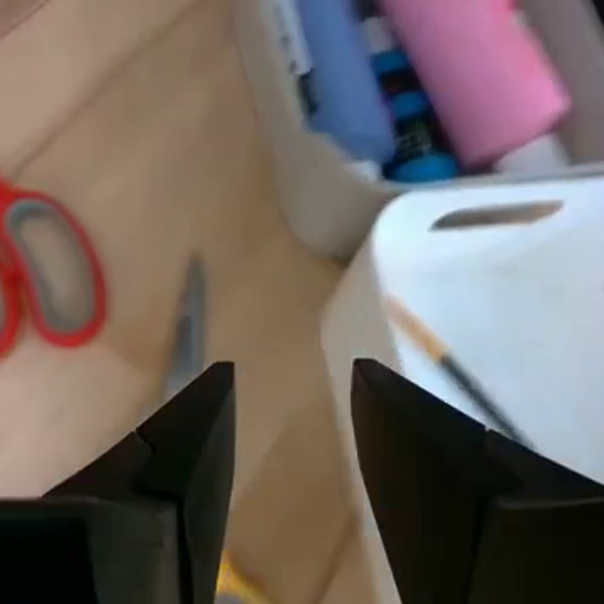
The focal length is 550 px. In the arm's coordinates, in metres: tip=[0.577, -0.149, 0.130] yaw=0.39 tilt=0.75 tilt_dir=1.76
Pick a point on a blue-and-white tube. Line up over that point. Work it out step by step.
Blue-and-white tube: at (333, 86)
Where the gripper would land: (223, 455)
Gap right in the picture ~ 0.036 m
Gap up in the picture ~ 0.148 m
Picture right, in the arm's axes = (cos(yaw), sin(yaw)) = (cos(0.39), sin(0.39)) = (0.925, 0.380)
Picture up, in the arm's axes = (-sin(yaw), cos(yaw)) = (-0.380, 0.925)
Move = gap right * picture right + gap up * picture up = 0.036 * (0.925, 0.380) + 0.148 * (-0.380, 0.925) = (-0.023, 0.151) m
Goal = tip + move = (0.577, -0.149) + (-0.023, 0.151) = (0.554, 0.002) m
Length of the move = sqrt((-0.023)**2 + 0.151**2) = 0.153 m
Lined up before the move (within 0.02 m)? 0.153 >= 0.02, so no
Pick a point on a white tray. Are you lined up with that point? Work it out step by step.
White tray: at (559, 319)
Where the gripper would land: (223, 455)
Gap right in the picture ~ 0.159 m
Gap up in the picture ~ 0.064 m
Picture right, in the arm's axes = (cos(yaw), sin(yaw)) = (cos(0.39), sin(0.39)) = (0.925, 0.380)
Picture up, in the arm's axes = (-sin(yaw), cos(yaw)) = (-0.380, 0.925)
Move = gap right * picture right + gap up * picture up = 0.159 * (0.925, 0.380) + 0.064 * (-0.380, 0.925) = (0.123, 0.120) m
Goal = tip + move = (0.577, -0.149) + (0.123, 0.120) = (0.700, -0.029) m
Length of the move = sqrt(0.123**2 + 0.120**2) = 0.172 m
Lined up (within 0.02 m)? 0.172 >= 0.02, so no
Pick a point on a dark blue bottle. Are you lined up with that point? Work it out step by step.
Dark blue bottle: at (410, 126)
Where the gripper would land: (223, 455)
Gap right in the picture ~ 0.080 m
Gap up in the picture ~ 0.147 m
Picture right, in the arm's axes = (cos(yaw), sin(yaw)) = (cos(0.39), sin(0.39)) = (0.925, 0.380)
Picture up, in the arm's axes = (-sin(yaw), cos(yaw)) = (-0.380, 0.925)
Move = gap right * picture right + gap up * picture up = 0.080 * (0.925, 0.380) + 0.147 * (-0.380, 0.925) = (0.018, 0.166) m
Goal = tip + move = (0.577, -0.149) + (0.018, 0.166) = (0.595, 0.017) m
Length of the move = sqrt(0.018**2 + 0.166**2) = 0.167 m
Lined up (within 0.02 m)? 0.167 >= 0.02, so no
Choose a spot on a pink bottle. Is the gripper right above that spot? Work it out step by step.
Pink bottle: at (475, 67)
Where the gripper would land: (223, 455)
Gap right in the picture ~ 0.098 m
Gap up in the picture ~ 0.157 m
Picture right, in the arm's axes = (cos(yaw), sin(yaw)) = (cos(0.39), sin(0.39)) = (0.925, 0.380)
Picture up, in the arm's axes = (-sin(yaw), cos(yaw)) = (-0.380, 0.925)
Move = gap right * picture right + gap up * picture up = 0.098 * (0.925, 0.380) + 0.157 * (-0.380, 0.925) = (0.031, 0.182) m
Goal = tip + move = (0.577, -0.149) + (0.031, 0.182) = (0.608, 0.033) m
Length of the move = sqrt(0.031**2 + 0.182**2) = 0.185 m
Lined up (within 0.02 m)? 0.185 >= 0.02, so no
